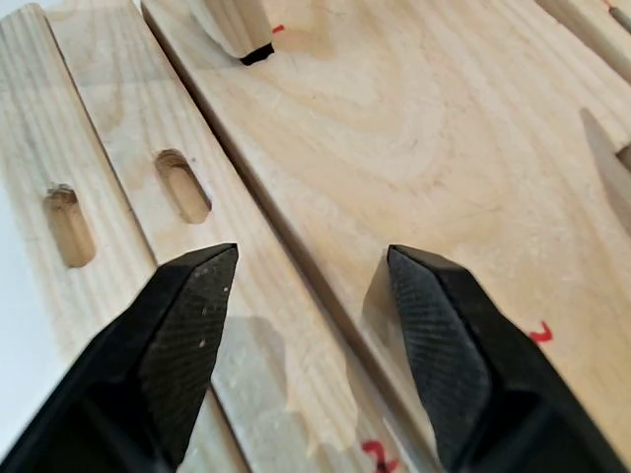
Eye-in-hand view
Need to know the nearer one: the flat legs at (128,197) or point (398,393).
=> point (398,393)
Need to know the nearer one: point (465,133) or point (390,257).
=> point (390,257)
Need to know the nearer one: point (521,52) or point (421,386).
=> point (421,386)
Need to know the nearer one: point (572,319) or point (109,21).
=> point (572,319)
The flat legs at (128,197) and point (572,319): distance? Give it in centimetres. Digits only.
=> 16.5
